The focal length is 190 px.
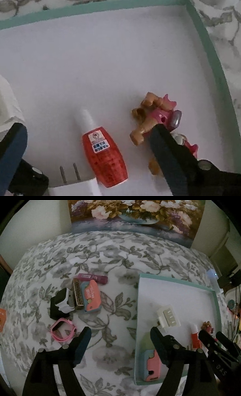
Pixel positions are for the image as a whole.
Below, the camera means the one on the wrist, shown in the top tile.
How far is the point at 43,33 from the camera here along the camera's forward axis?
20.6 centimetres

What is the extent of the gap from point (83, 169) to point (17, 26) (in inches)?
6.88

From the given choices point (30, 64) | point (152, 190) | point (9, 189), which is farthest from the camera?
point (30, 64)

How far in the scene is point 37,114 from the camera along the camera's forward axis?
18.2cm

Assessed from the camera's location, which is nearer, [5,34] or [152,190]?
[152,190]

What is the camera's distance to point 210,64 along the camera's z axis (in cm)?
19.8

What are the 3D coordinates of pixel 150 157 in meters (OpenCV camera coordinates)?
(0.030, 0.057, 0.179)

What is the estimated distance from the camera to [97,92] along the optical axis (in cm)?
19.3

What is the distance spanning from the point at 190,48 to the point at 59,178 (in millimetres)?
199

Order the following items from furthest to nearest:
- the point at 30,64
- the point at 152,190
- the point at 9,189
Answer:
1. the point at 30,64
2. the point at 152,190
3. the point at 9,189

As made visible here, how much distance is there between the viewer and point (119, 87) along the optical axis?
196mm

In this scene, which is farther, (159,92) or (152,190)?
(159,92)

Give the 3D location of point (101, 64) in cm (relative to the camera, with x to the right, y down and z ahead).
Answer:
(-1.9, -3.5, 20.1)

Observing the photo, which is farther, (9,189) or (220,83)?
(220,83)

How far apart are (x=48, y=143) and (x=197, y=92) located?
0.531ft

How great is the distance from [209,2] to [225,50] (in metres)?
0.083

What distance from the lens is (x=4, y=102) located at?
0.499 feet

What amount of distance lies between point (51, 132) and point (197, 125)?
14.7 cm

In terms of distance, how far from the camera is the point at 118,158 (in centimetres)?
15.8

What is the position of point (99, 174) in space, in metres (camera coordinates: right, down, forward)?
(-0.016, 0.065, 0.155)

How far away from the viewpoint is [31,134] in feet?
0.577

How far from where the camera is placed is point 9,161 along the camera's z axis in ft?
0.251

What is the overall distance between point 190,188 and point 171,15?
0.210m
